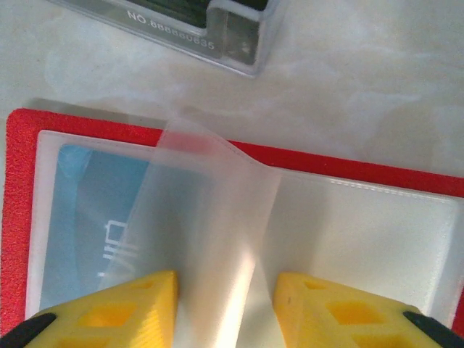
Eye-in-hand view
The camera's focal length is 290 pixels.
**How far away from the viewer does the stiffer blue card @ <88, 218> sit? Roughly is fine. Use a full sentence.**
The picture puts the stiffer blue card @ <88, 218> at a depth of 4 inches.

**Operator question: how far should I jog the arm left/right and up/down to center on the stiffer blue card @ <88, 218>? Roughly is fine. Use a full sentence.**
To point right at the stiffer blue card @ <88, 218>, I need to shift 2 inches to the left and 1 inch up.

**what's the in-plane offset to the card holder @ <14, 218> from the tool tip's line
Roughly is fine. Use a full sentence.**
Aiming the tool tip at the card holder @ <14, 218> without moving forward requires 3 inches to the left and 1 inch up.

